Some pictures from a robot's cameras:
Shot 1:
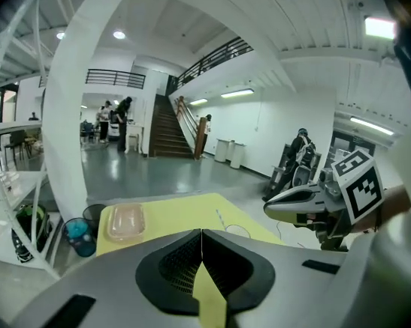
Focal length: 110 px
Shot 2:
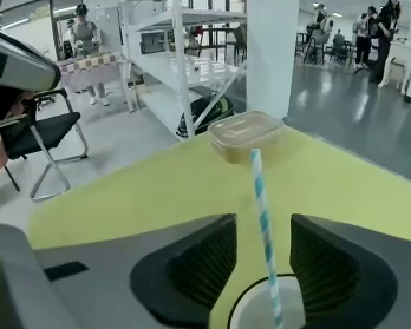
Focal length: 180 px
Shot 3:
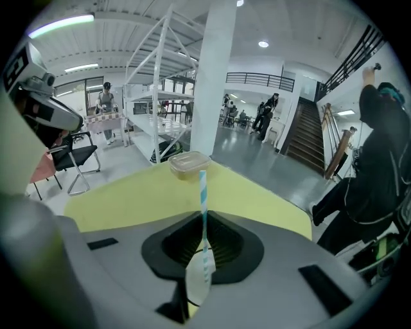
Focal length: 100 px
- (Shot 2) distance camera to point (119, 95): 3.3 m
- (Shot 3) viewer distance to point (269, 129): 2.5 m
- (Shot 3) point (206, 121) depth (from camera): 1.1 m
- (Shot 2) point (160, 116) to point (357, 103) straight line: 2.2 m
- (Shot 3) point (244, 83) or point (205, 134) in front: Point (205, 134)
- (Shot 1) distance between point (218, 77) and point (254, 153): 2.4 m
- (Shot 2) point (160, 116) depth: 1.9 m
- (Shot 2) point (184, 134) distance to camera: 1.4 m
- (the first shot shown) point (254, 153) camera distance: 3.3 m
